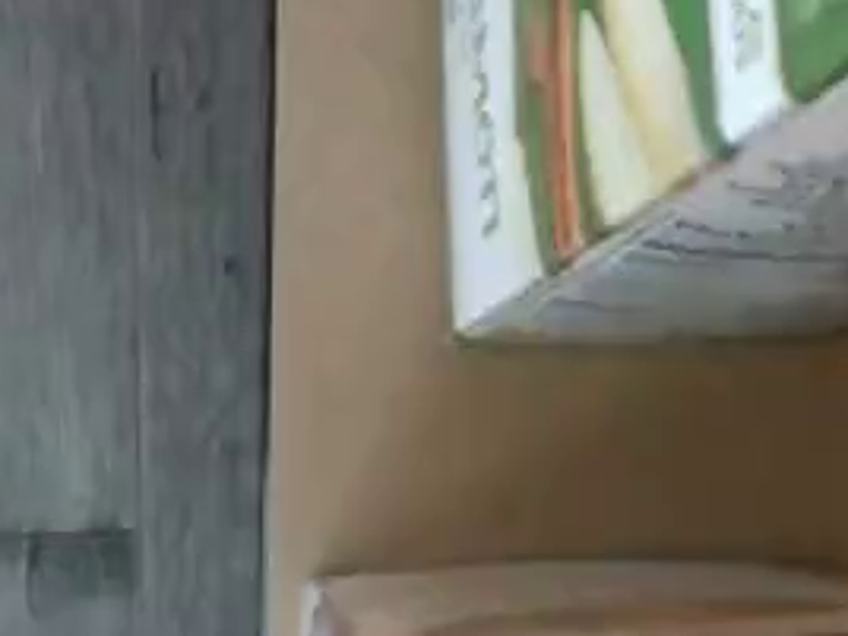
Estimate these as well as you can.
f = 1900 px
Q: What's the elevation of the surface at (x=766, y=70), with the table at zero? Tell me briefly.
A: The surface at (x=766, y=70) is 16.5cm above the table.
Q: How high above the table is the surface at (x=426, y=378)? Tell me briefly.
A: The surface at (x=426, y=378) is 0.0cm above the table.
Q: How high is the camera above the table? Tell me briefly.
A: The camera is 30.7cm above the table.
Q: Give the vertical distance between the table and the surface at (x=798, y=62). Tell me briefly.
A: Relative to the table, the height of the surface at (x=798, y=62) is 17.1cm.
